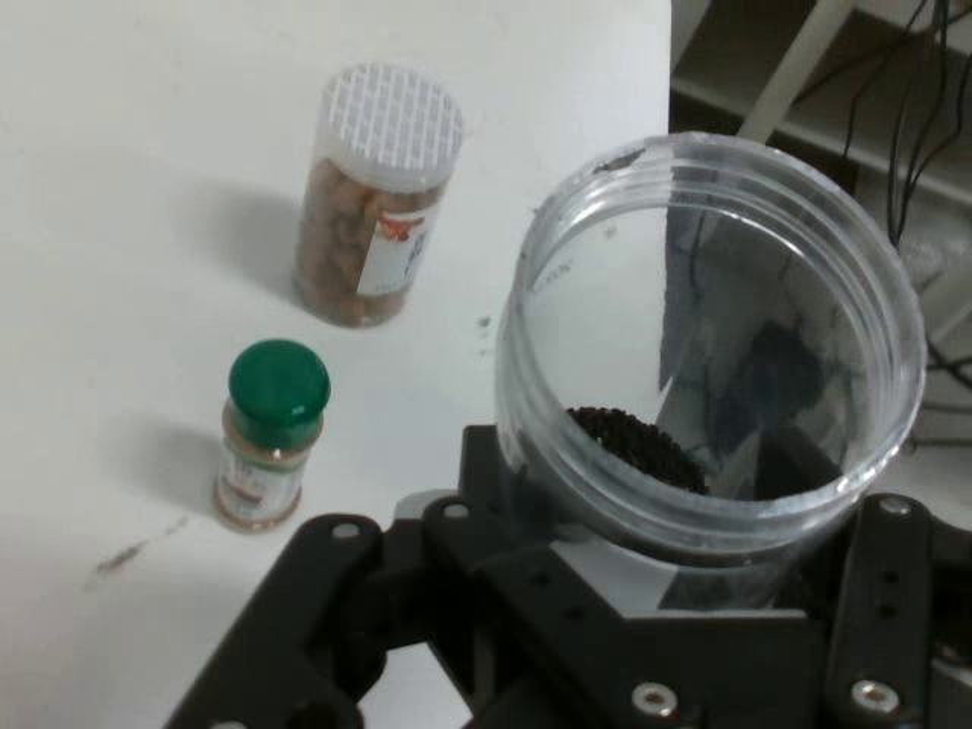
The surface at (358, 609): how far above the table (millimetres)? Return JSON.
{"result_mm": 257}
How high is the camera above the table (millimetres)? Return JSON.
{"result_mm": 388}
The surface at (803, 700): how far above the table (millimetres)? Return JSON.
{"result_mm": 296}
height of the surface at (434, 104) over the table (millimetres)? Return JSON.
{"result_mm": 121}
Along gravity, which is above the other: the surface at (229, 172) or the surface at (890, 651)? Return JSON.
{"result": "surface at (890, 651)"}
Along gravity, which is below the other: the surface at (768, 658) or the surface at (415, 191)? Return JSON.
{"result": "surface at (415, 191)"}
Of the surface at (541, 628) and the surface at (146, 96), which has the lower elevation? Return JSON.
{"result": "surface at (146, 96)"}
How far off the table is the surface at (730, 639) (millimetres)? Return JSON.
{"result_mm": 287}
